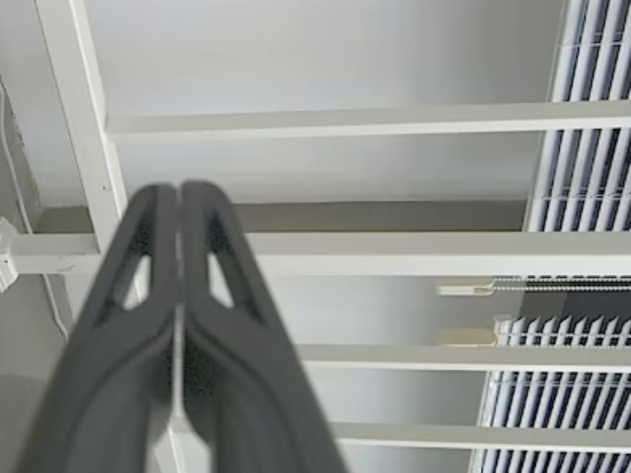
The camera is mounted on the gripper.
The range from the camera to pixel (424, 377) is 130.4 cm.
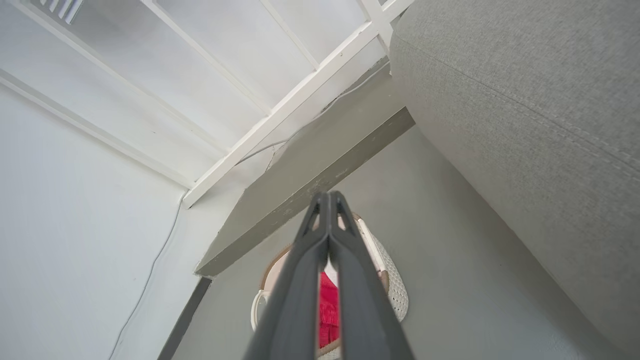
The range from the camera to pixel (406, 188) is 59.2 cm.
